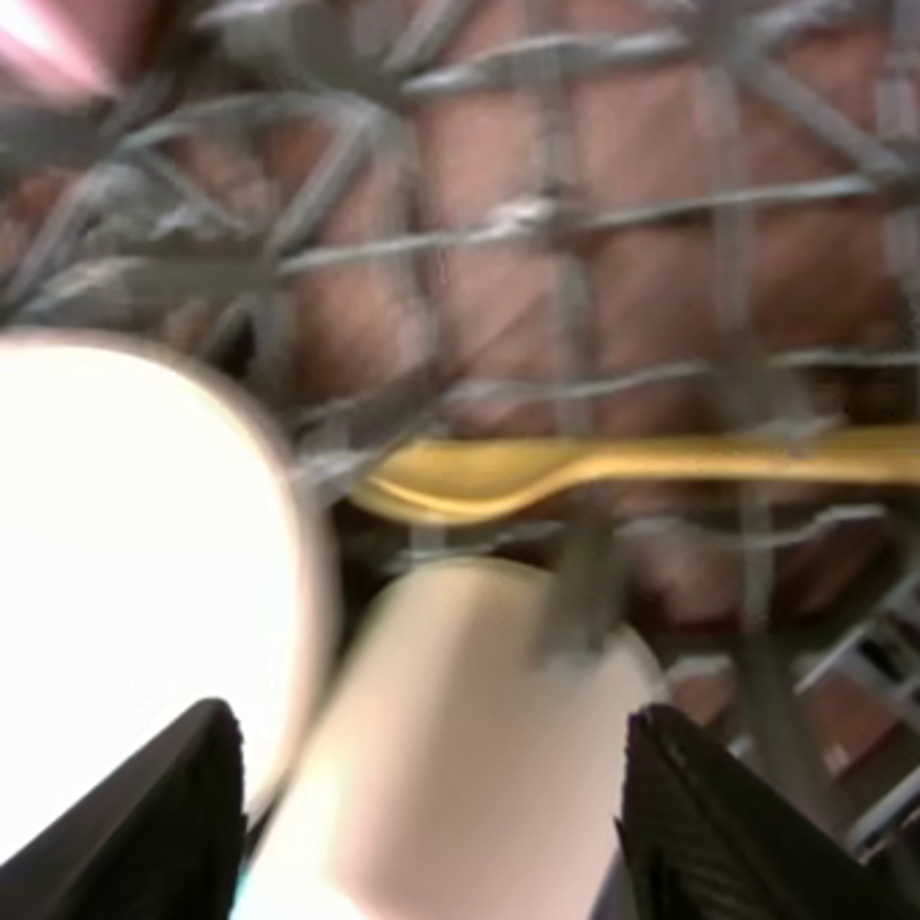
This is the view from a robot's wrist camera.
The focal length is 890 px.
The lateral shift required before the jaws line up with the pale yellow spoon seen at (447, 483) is 4 mm right.
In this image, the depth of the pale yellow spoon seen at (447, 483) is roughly 215 mm.
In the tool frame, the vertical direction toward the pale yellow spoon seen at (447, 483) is down.
